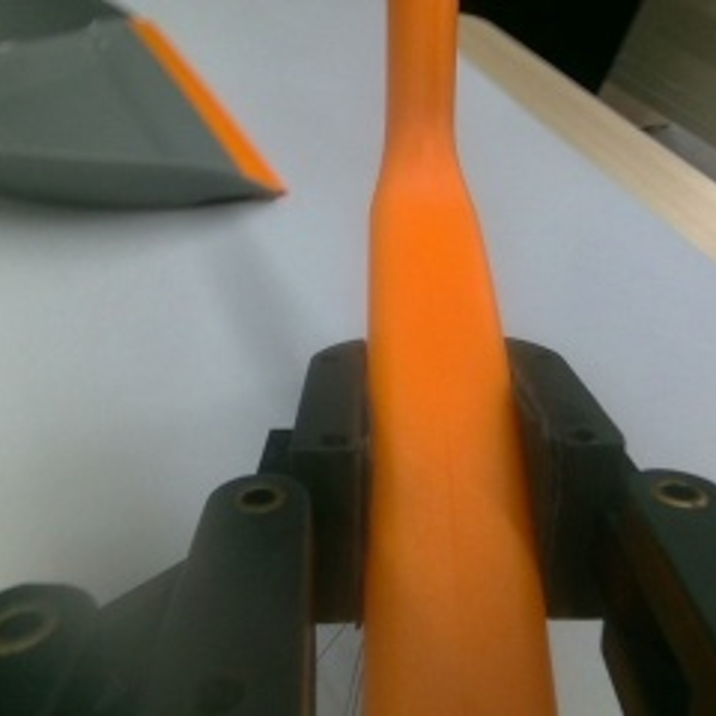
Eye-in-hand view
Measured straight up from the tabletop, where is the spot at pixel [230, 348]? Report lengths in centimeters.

0.0

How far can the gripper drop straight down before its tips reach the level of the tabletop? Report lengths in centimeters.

6.7

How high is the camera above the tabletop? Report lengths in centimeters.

15.0

